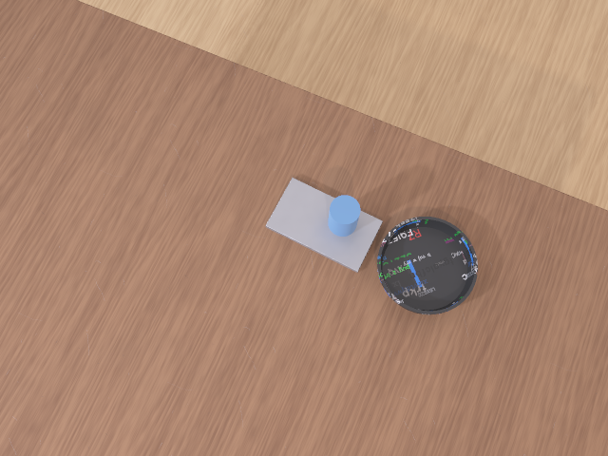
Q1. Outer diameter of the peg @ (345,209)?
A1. approximately 3.6 centimeters

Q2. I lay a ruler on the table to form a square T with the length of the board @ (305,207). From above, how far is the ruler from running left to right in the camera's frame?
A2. approximately 63°

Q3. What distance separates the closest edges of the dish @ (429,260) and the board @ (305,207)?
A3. approximately 1.2 centimeters

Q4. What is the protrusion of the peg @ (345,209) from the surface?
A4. approximately 5.2 centimeters

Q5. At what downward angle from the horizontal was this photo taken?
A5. approximately 73°

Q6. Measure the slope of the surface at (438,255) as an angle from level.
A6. approximately 0°

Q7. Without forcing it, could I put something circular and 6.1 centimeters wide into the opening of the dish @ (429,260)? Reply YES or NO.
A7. YES

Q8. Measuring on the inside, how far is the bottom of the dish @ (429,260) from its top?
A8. approximately 1.9 centimeters

